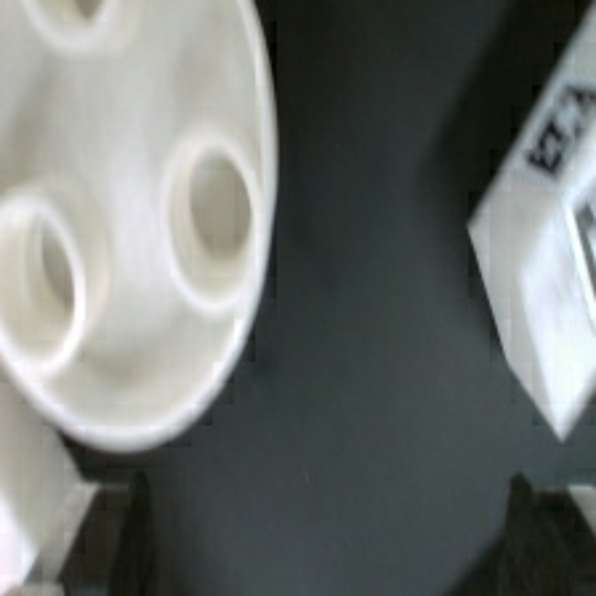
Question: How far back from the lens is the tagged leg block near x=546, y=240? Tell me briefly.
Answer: Its depth is about 0.127 m.

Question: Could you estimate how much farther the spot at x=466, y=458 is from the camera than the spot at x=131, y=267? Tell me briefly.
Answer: 0.026 m, approximately.

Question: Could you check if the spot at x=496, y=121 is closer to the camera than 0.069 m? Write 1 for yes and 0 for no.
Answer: 0

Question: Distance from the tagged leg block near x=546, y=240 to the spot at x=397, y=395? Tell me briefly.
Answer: ~0.066 m

